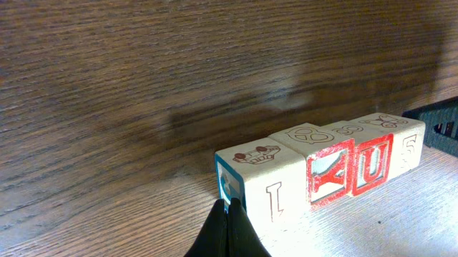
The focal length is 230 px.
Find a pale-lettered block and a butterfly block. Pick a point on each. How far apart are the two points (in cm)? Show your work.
Pale-lettered block: at (326, 148), depth ≈ 10.4 cm
Butterfly block: at (373, 140), depth ≈ 11.7 cm
Difference in the image plane ≈ 2.9 cm
Depth difference = 11.7 - 10.4 = 1.3 cm
Straight-line distance = √(difference in the image plane² + depth difference²) = √(2.9² + 1.3²) = 3.2 cm
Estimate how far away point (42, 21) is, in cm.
7.6
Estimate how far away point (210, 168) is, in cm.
11.6
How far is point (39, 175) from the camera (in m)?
0.086
